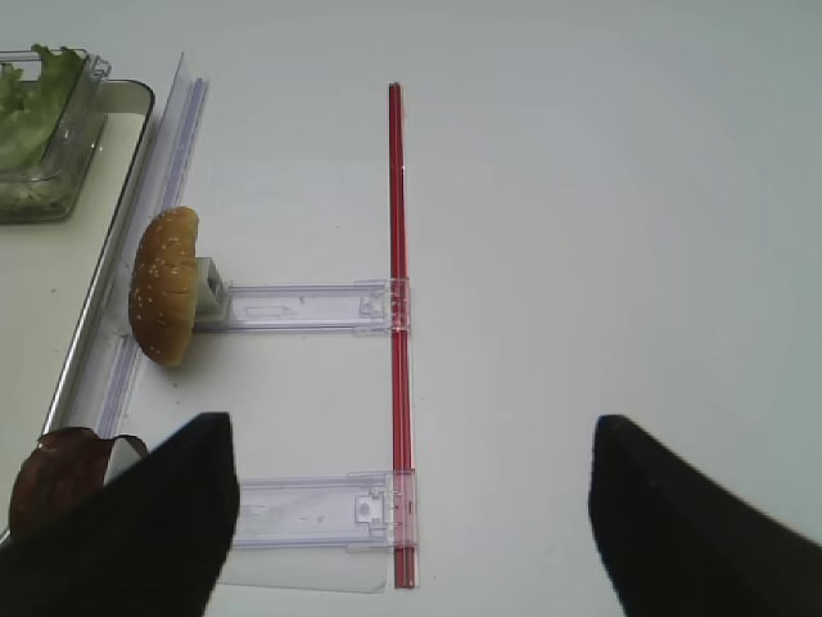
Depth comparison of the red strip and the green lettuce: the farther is the green lettuce.
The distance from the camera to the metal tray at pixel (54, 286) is 40.9 cm.
